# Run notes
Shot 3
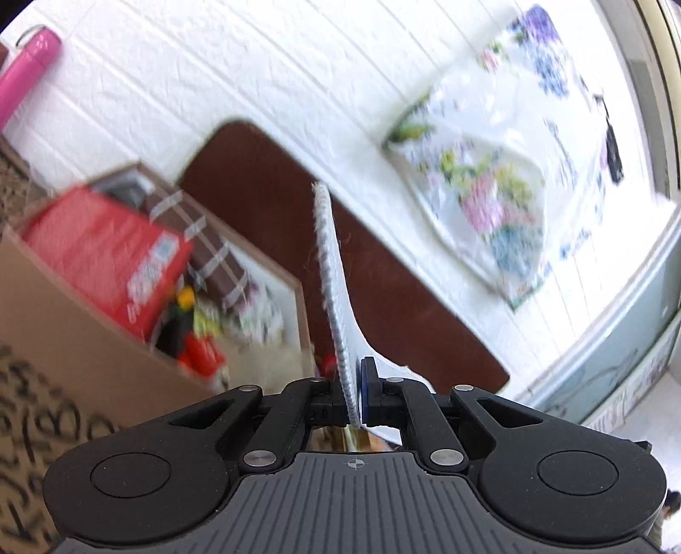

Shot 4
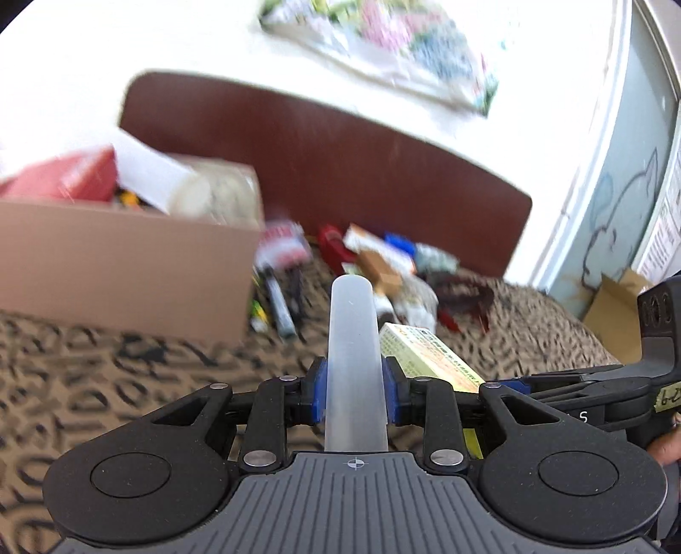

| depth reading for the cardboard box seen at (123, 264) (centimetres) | 20.4 |
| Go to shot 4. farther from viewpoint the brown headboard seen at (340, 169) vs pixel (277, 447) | brown headboard seen at (340, 169) |
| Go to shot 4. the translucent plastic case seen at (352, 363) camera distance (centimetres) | 13.8 |
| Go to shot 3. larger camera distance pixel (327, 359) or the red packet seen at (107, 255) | pixel (327, 359) |
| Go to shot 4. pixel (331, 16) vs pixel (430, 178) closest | pixel (331, 16) |
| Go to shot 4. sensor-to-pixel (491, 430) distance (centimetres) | 7.8 |
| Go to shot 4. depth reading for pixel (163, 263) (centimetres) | 21.7 |
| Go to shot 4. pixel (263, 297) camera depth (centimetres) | 35.6 |
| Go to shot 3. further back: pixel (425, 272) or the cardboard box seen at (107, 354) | pixel (425, 272) |
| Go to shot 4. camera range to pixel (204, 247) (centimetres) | 22.2 |
